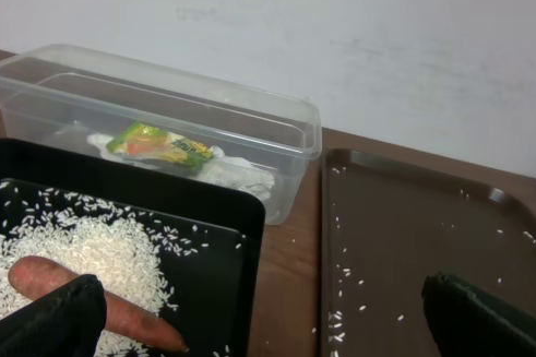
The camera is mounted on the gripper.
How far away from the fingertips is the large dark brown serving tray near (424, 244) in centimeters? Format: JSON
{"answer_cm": 35.3}

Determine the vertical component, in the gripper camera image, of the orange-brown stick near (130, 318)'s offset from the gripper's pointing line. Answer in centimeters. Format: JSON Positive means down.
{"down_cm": 11.9}

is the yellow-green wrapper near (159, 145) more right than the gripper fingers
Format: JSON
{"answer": false}

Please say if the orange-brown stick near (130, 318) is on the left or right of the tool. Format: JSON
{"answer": "left"}

